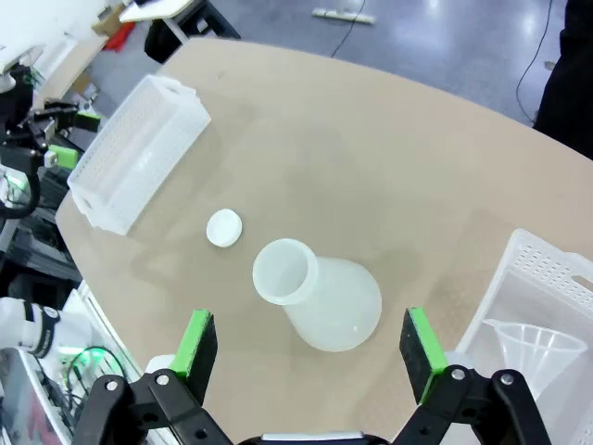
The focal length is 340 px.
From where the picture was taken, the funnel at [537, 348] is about 0.278 m away.
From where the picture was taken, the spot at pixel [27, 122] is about 0.303 m away.
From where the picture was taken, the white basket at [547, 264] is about 0.265 m away.
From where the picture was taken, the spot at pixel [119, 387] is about 0.084 m away.
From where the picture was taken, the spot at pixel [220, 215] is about 0.477 m away.
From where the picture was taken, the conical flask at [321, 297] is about 0.249 m away.
